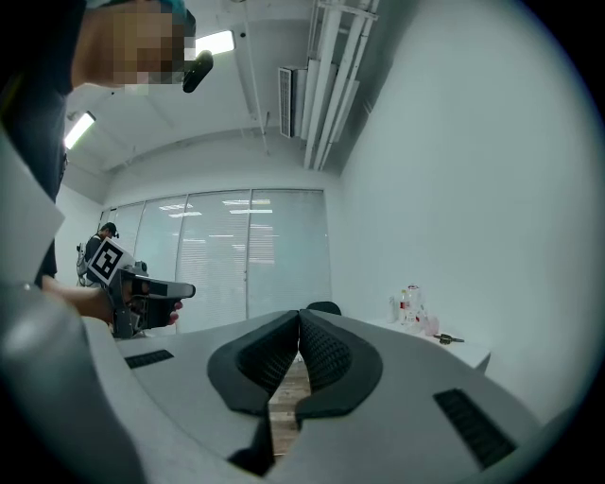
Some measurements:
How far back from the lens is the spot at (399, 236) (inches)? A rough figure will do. 37 inches
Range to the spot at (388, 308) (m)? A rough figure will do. 0.90 meters
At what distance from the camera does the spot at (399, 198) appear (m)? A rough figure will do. 0.92 meters
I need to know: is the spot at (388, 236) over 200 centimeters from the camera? no
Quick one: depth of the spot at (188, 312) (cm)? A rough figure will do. 159 centimeters
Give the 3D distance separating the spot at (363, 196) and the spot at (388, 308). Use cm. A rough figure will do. 115 centimeters
